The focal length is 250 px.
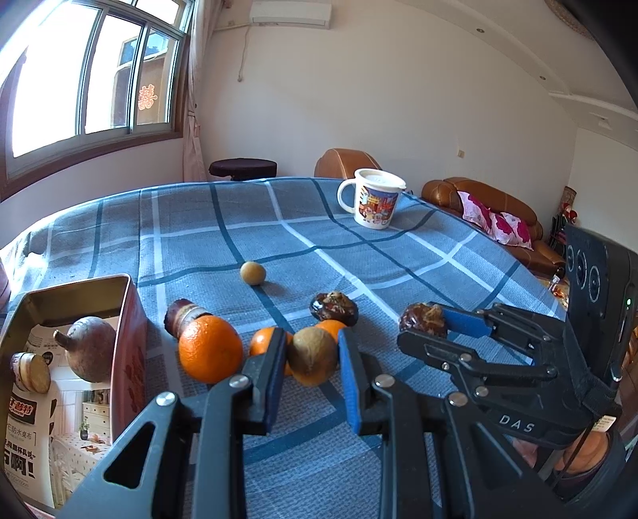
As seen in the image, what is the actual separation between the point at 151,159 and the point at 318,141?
1569 millimetres

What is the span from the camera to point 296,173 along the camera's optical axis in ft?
7.77

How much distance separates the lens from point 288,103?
1.96 m

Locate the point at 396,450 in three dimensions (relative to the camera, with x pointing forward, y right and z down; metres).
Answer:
(0.049, 0.022, 0.046)

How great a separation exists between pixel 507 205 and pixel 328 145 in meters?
2.29

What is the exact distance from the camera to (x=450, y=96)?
5.968ft

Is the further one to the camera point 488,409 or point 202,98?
point 202,98

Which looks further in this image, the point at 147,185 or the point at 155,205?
the point at 147,185

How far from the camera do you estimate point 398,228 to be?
0.46 m

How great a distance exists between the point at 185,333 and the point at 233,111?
101.26 inches

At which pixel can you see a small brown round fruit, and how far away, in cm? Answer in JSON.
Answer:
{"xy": [312, 361], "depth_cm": 11.0}

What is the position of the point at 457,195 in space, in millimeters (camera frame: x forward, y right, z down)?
(2096, 1502, -797)

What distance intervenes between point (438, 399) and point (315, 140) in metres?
2.52

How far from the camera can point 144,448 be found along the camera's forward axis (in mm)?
46

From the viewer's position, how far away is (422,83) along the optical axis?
5.841 ft

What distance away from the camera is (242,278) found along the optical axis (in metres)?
0.26

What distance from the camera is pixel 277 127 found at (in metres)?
2.10

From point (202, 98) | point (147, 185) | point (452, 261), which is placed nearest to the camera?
point (452, 261)
